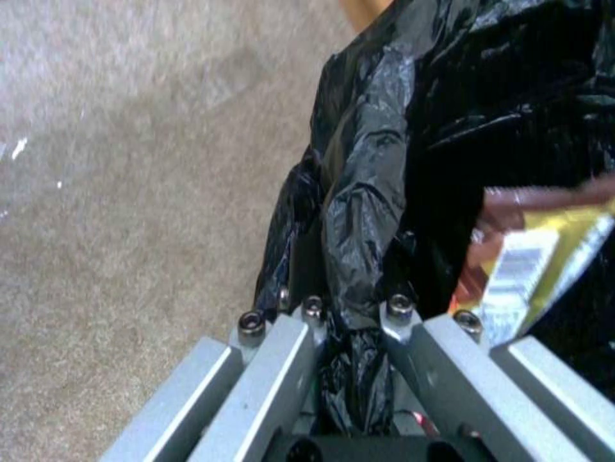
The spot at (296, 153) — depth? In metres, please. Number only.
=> 0.448
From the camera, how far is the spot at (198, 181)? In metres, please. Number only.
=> 0.376
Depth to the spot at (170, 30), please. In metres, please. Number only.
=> 0.405
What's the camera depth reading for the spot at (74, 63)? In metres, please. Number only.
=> 0.344
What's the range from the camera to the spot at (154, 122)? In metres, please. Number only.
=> 0.368
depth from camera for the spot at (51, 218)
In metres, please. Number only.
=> 0.302
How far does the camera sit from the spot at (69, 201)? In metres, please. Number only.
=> 0.312
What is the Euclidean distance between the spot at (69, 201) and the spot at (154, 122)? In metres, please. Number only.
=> 0.110
